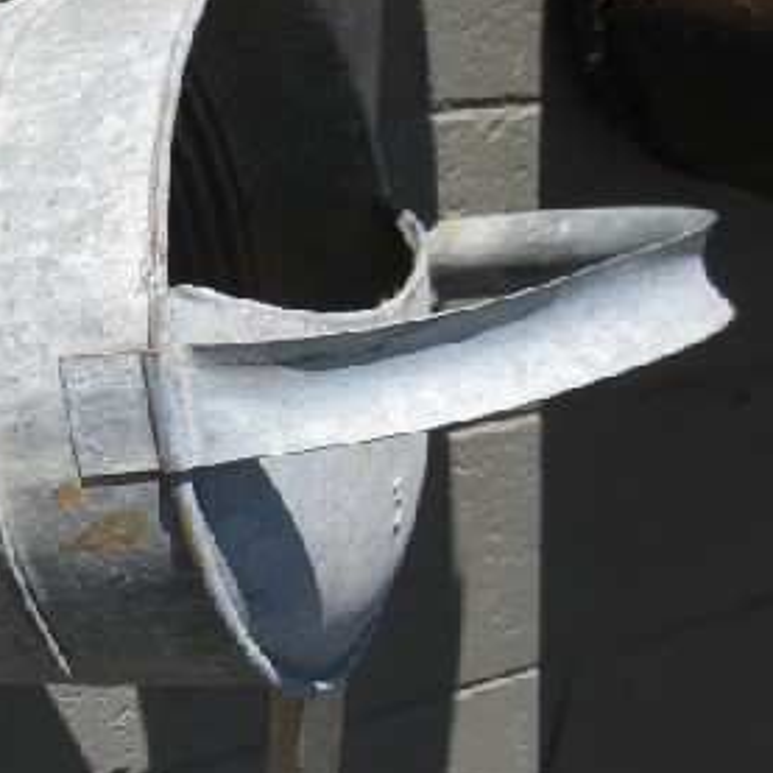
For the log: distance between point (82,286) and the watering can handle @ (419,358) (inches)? About 5.7 in, straight-line.
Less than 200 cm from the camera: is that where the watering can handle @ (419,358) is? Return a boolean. true
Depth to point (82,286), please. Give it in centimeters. It's about 121.5 cm away.
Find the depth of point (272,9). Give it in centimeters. I'd estimate 143.9 cm.
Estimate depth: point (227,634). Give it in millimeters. Somewhere near 1261 mm.
